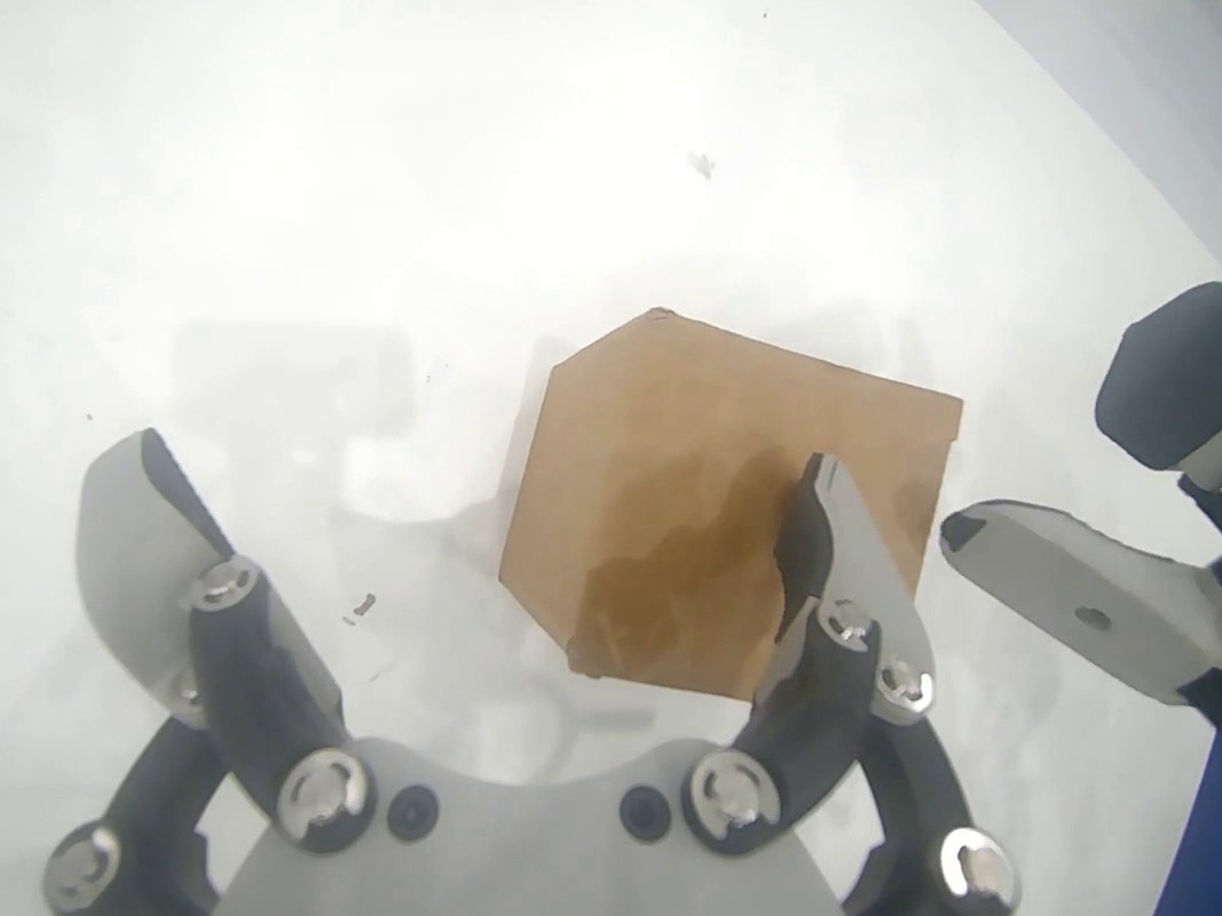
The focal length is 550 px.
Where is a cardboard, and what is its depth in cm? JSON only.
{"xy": [678, 435], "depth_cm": 11.5}
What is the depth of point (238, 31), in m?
0.173
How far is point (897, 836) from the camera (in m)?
0.069
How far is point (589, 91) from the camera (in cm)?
20.4
